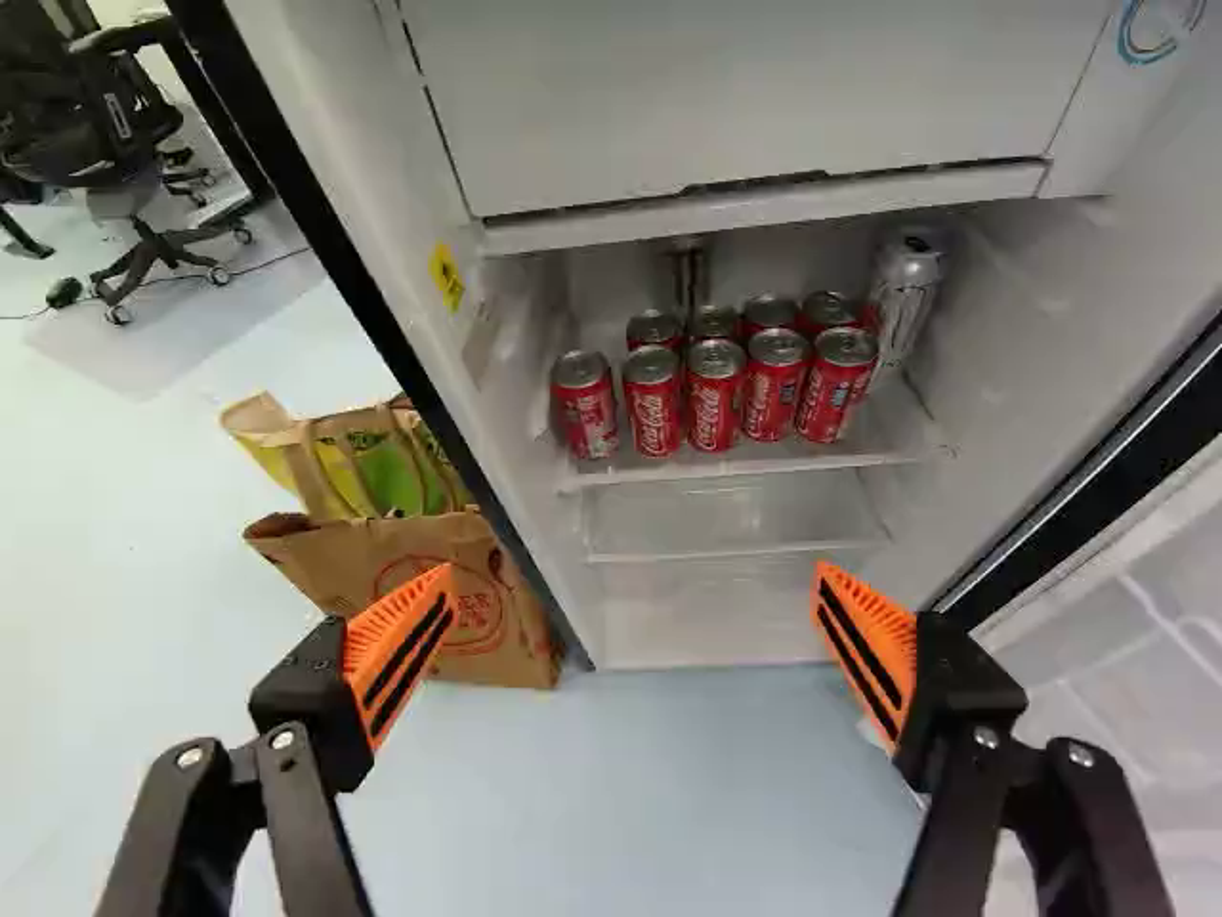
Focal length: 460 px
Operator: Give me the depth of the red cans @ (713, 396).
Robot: 411 mm.
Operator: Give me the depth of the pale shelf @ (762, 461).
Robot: 456 mm.
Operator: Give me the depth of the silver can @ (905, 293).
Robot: 409 mm.
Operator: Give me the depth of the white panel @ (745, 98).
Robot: 226 mm.
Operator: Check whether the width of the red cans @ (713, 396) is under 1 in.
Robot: No.
